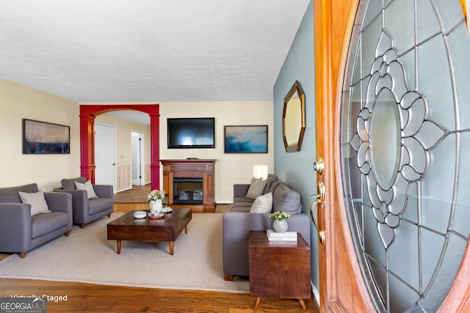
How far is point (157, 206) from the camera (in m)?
3.16
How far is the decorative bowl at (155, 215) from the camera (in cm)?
309.8
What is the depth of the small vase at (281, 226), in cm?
194.0
